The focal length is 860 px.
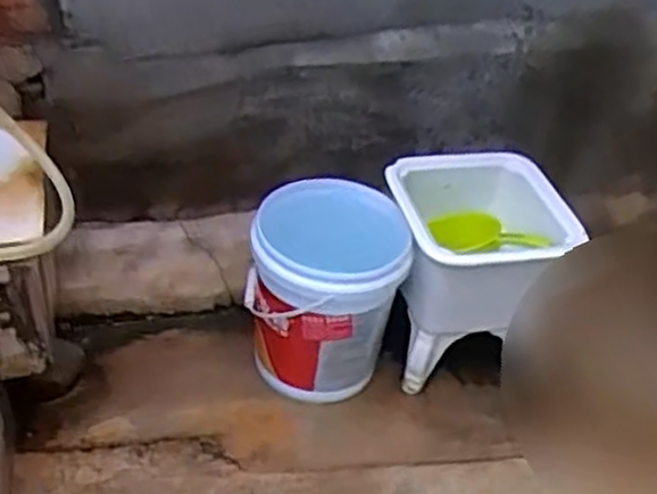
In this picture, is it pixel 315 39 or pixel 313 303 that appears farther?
pixel 315 39

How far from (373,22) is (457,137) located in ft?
1.196

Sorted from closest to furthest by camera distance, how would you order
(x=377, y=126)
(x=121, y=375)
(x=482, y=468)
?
(x=482, y=468) < (x=121, y=375) < (x=377, y=126)

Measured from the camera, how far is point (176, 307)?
6.806 ft

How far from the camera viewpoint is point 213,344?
2.075 meters

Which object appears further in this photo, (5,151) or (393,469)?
(393,469)

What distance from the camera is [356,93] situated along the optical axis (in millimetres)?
2121

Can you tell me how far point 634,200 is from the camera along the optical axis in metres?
2.450

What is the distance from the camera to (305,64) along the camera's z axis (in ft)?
6.905

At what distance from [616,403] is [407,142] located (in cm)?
82.8

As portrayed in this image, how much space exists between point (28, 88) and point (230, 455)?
925 mm

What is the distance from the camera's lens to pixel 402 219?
1.870 m

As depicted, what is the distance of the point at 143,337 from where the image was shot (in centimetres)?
205.0

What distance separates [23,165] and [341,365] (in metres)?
0.771

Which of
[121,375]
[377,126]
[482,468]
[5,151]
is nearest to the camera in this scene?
[5,151]

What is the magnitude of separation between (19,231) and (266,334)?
56.4cm

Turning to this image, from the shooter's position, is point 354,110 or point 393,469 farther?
point 354,110

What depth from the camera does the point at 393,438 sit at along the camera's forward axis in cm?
185.8

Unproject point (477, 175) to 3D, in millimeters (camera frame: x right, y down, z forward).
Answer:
(334, -159, 1944)

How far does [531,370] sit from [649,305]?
30.5cm

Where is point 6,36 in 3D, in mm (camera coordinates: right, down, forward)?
(-727, -473, 1914)

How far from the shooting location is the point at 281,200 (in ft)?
6.031

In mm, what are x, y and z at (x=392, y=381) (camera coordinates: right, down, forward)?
(149, 313, 2014)
